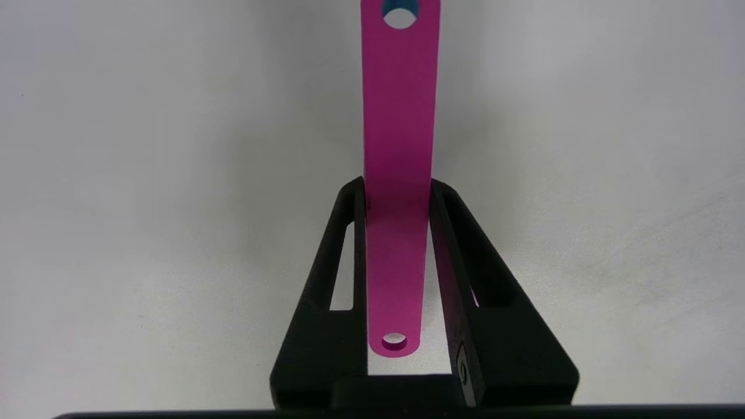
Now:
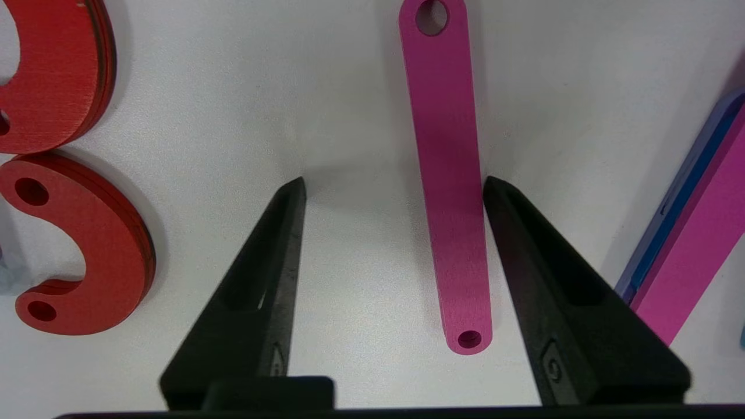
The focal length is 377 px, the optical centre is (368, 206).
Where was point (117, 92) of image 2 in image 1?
out of view
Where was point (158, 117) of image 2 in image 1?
out of view
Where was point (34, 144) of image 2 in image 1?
out of view
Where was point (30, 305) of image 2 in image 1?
out of view
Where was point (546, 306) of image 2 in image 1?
on the gripper
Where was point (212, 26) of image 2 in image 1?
out of view
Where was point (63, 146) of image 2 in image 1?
out of view
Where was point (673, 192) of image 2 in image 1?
out of view
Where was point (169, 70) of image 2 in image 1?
out of view
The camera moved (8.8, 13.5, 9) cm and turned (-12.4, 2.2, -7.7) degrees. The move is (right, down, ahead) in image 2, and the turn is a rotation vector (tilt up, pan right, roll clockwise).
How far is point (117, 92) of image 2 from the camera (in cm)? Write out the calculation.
In image 1: out of view, so can't triangulate
Depth ≈ 11.2 cm
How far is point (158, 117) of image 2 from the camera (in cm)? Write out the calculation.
In image 1: out of view, so can't triangulate
Depth ≈ 11.5 cm
